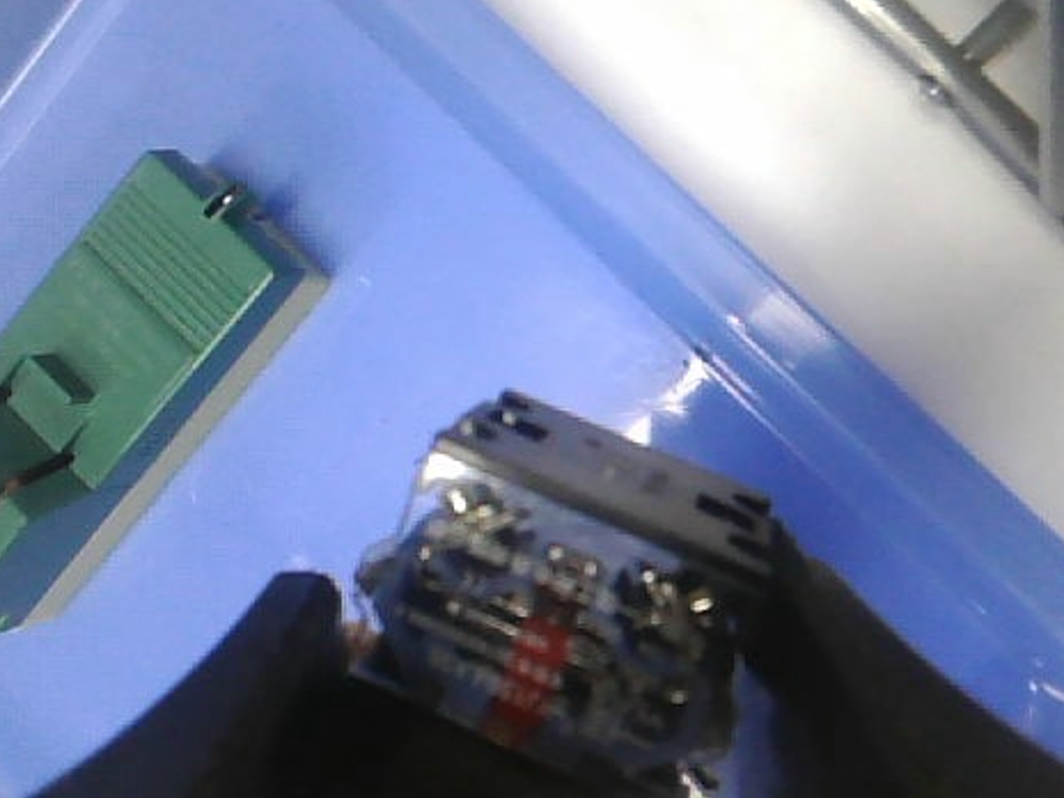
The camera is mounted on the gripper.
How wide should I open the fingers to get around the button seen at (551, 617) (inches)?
Around 1.4 in, I'd say.
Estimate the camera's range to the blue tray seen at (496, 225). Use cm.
26.6 cm, roughly.
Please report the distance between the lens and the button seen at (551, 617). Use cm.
It's roughly 10.8 cm from the lens.
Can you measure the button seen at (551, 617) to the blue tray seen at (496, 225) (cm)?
approx 17.0 cm
